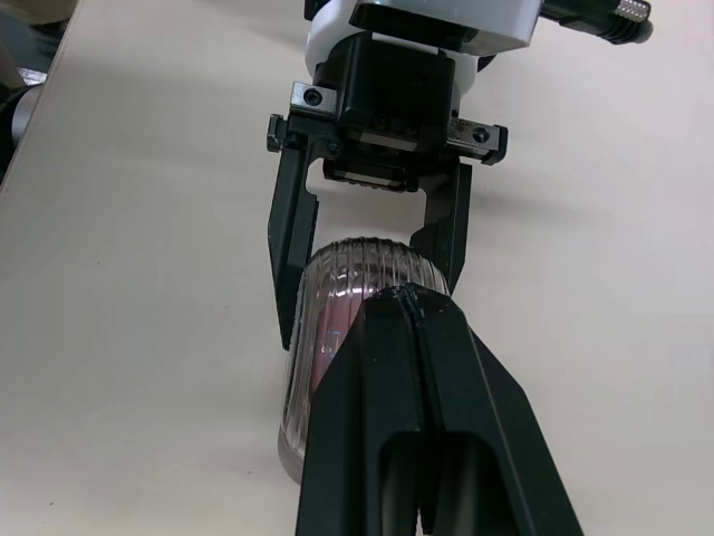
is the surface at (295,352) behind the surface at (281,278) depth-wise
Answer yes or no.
No

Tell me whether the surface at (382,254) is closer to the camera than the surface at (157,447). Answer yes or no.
Yes

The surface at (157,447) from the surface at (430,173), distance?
Around 161 millimeters.

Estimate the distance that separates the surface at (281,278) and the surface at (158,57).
approx 168 millimeters

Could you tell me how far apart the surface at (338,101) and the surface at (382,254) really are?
Straight line: 56 millimeters.

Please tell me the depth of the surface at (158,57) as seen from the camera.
Somewhere near 233 millimeters.

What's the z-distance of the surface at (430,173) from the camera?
I'd estimate 167 millimeters.

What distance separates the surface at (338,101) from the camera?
141 millimeters, roughly.

